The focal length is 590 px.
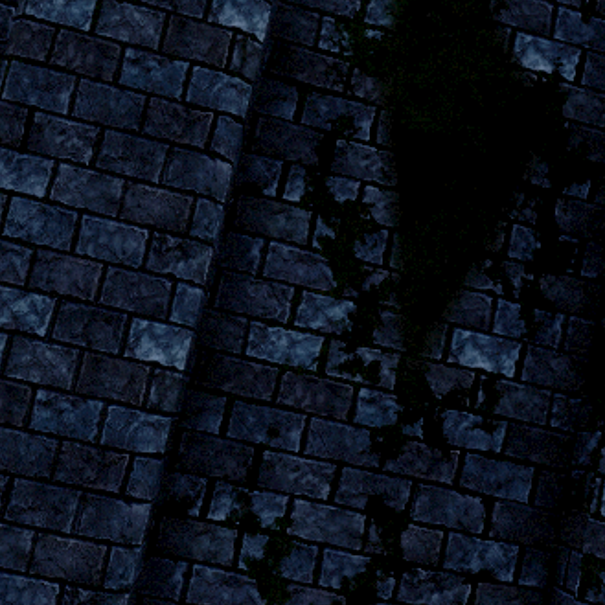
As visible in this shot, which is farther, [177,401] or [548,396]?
[548,396]

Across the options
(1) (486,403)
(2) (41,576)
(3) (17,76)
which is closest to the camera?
(2) (41,576)

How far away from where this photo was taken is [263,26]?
2765 mm

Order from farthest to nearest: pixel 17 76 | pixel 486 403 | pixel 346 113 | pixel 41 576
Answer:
pixel 346 113 > pixel 486 403 > pixel 17 76 > pixel 41 576

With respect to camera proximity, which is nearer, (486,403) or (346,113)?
(486,403)

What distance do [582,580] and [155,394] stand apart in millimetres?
2026

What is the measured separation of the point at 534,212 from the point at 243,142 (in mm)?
1472

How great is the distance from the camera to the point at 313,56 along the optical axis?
3043 millimetres

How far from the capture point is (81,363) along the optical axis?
241 cm

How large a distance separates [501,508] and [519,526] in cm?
13

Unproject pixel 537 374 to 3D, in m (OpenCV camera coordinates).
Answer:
(1.16, 0.37, 2.87)

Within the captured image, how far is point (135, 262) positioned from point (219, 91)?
827 mm

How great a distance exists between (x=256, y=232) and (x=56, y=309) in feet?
3.19

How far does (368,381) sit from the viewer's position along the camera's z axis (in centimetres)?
279

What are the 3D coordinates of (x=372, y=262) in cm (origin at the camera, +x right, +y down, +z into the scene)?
(34, -18, 289)

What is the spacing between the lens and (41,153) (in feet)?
8.35

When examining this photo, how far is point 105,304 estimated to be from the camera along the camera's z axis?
96.9 inches

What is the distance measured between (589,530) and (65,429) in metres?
2.30

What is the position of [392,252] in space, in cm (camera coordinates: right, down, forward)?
(44, -22, 291)

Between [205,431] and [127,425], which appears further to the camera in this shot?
[205,431]

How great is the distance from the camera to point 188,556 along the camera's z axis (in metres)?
2.58

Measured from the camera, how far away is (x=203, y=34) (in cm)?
270

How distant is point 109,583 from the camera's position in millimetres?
2268
